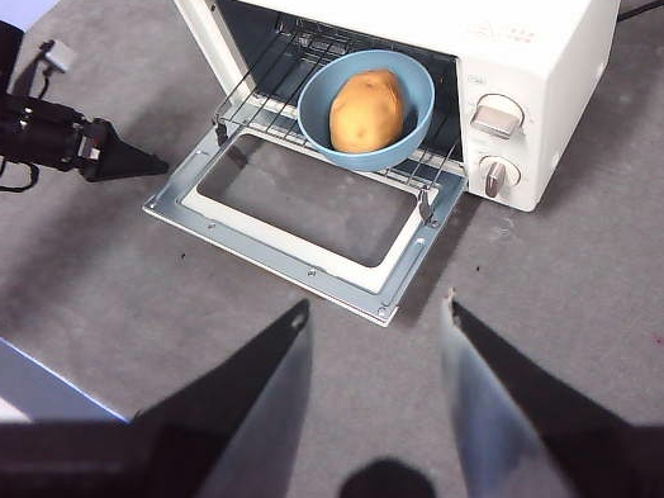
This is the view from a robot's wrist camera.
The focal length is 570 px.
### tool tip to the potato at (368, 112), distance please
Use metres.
0.354 m

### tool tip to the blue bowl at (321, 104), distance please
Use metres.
0.401 m

